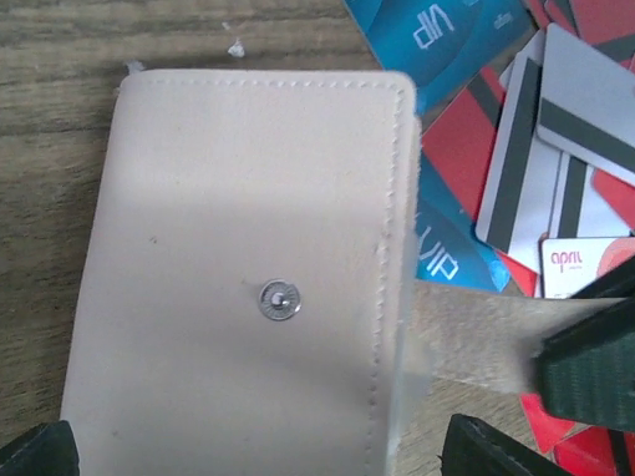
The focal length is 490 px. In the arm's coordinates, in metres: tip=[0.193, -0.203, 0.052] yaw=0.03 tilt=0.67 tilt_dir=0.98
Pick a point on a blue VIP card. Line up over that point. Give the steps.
Blue VIP card: at (433, 24)
Going straight down, the gripper lands at: (246, 440)
Offset right in the picture: about 0.092 m
Offset up in the picture: about 0.136 m
Picture right, in the arm's axes = (cos(yaw), sin(yaw)) = (cos(0.03), sin(0.03)) = (1.000, 0.030)
Picture up, in the arm's axes = (-sin(yaw), cos(yaw)) = (-0.030, 1.000)
Move = offset right * picture right + offset up * picture up = 0.092 * (1.000, 0.030) + 0.136 * (-0.030, 1.000) = (0.088, 0.139) m
New position = tip + move = (0.193, -0.203) + (0.088, 0.139) = (0.281, -0.064) m
Length of the move = sqrt(0.088^2 + 0.139^2) = 0.165 m
Already lined up (within 0.02 m)? 0.165 >= 0.02, so no
